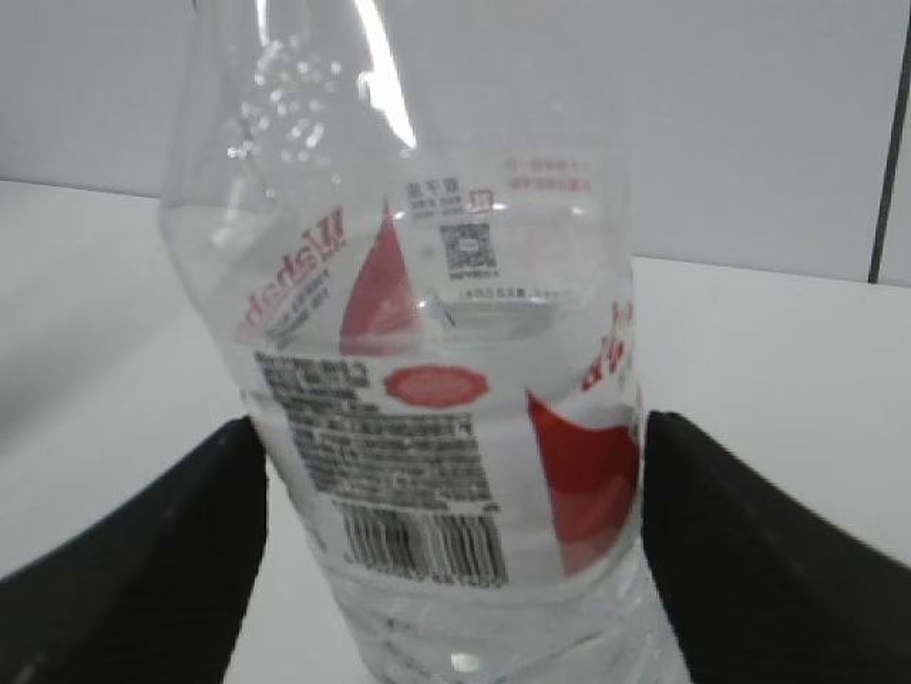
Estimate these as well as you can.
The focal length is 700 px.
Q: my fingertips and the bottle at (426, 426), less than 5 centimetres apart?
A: Yes
